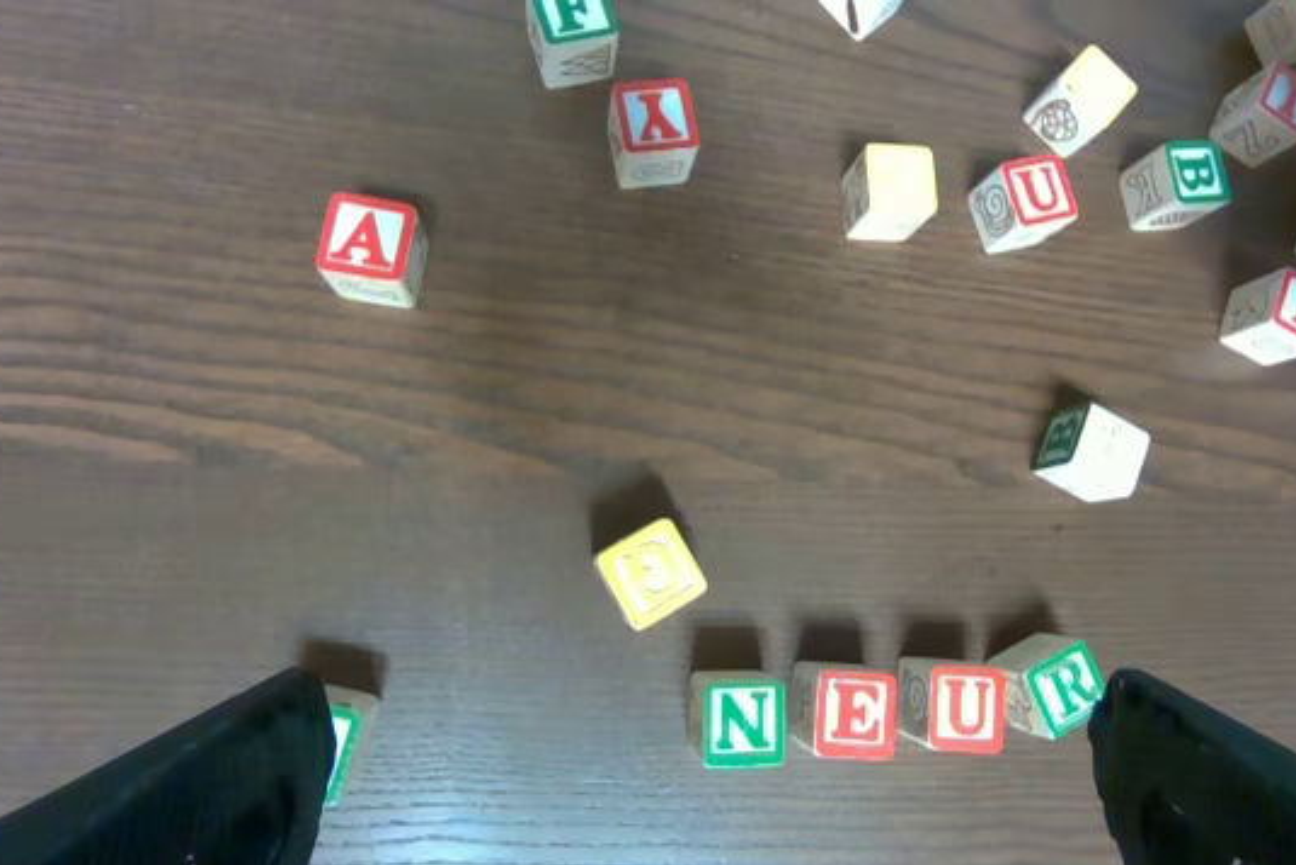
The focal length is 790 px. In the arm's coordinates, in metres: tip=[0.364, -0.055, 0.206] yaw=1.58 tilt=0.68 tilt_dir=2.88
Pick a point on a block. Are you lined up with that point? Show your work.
Block: pixel (648, 568)
Going straight down, the gripper lands at: (583, 630)
Error right in the image ~ 0.020 m
Error up in the image ~ 0.023 m
Image right, in the arm's axes = (cos(yaw), sin(yaw)) = (cos(1.58), sin(1.58)) = (-0.009, 1.000)
Image up, in the arm's axes = (-sin(yaw), cos(yaw)) = (-1.000, -0.009)
Move = error right * image right + error up * image up = 0.020 * (-0.009, 1.000) + 0.023 * (-1.000, -0.009) = (-0.023, 0.020) m
Goal = tip + move = (0.364, -0.055) + (-0.023, 0.020) = (0.341, -0.035) m
Distance to move = sqrt((-0.023)**2 + 0.020**2) = 0.030 m
Lined up (within 0.02 m)? 0.030 >= 0.02, so no
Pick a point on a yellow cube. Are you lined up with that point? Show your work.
Yellow cube: pixel (890, 180)
Going straight down, the gripper lands at: (583, 630)
Error right in the image ~ 0.115 m
Error up in the image ~ 0.180 m
Image right, in the arm's axes = (cos(yaw), sin(yaw)) = (cos(1.58), sin(1.58)) = (-0.009, 1.000)
Image up, in the arm's axes = (-sin(yaw), cos(yaw)) = (-1.000, -0.009)
Move = error right * image right + error up * image up = 0.115 * (-0.009, 1.000) + 0.180 * (-1.000, -0.009) = (-0.181, 0.113) m
Goal = tip + move = (0.364, -0.055) + (-0.181, 0.113) = (0.183, 0.058) m
Distance to move = sqrt((-0.181)**2 + 0.113**2) = 0.213 m
Lined up (within 0.02 m)? 0.213 >= 0.02, so no
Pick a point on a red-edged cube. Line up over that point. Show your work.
Red-edged cube: pixel (841, 694)
Going straight down, the gripper lands at: (583, 630)
Error right in the image ~ 0.092 m
Error up in the image ~ -0.022 m
Image right, in the arm's axes = (cos(yaw), sin(yaw)) = (cos(1.58), sin(1.58)) = (-0.009, 1.000)
Image up, in the arm's axes = (-sin(yaw), cos(yaw)) = (-1.000, -0.009)
Move = error right * image right + error up * image up = 0.092 * (-0.009, 1.000) + (-0.022) * (-1.000, -0.009) = (0.021, 0.092) m
Goal = tip + move = (0.364, -0.055) + (0.021, 0.092) = (0.385, 0.037) m
Distance to move = sqrt(0.021**2 + 0.092**2) = 0.094 m
Lined up before moving (within 0.02 m)? 0.094 >= 0.02, so no
